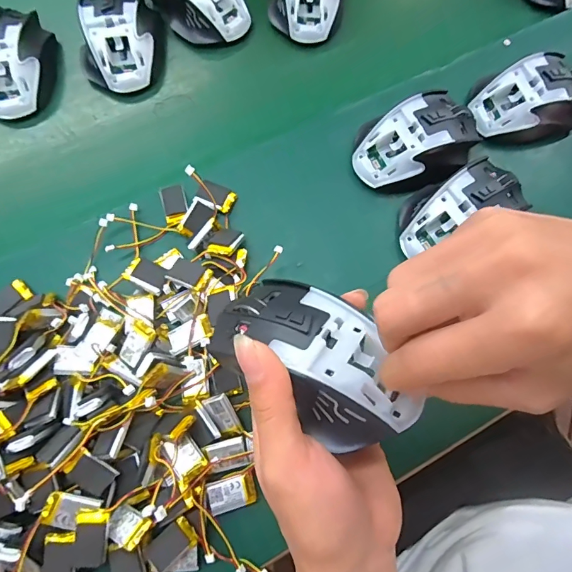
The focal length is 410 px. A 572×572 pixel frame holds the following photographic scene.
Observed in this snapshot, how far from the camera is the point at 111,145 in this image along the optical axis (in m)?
0.392

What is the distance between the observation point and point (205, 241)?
337 millimetres

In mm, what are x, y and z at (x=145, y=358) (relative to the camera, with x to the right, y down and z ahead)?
(-97, 51, 295)

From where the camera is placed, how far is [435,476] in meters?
0.480

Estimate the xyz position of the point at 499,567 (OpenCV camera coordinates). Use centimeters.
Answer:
(16.6, 21.8, 30.8)

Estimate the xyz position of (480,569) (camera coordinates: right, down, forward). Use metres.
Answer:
(0.152, 0.220, 0.311)

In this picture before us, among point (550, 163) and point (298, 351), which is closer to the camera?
point (298, 351)

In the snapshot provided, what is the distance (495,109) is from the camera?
1.214ft

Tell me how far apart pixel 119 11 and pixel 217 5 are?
0.304ft

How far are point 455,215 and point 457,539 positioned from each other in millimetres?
275

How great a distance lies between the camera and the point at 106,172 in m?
0.389

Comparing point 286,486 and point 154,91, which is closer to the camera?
point 286,486

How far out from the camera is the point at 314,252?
352mm

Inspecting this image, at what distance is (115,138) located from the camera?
0.392 meters

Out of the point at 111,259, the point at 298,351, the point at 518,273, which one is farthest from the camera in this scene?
the point at 111,259

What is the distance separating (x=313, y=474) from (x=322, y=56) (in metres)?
0.407

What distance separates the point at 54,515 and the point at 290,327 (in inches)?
8.26

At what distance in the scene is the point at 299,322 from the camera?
201 mm

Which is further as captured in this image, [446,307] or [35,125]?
[35,125]

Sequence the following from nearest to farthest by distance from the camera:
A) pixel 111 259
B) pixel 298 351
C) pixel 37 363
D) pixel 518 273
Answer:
pixel 518 273
pixel 298 351
pixel 37 363
pixel 111 259

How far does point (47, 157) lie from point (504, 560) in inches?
20.28

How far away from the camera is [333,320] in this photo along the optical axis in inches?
8.08

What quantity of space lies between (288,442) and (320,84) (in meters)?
0.373
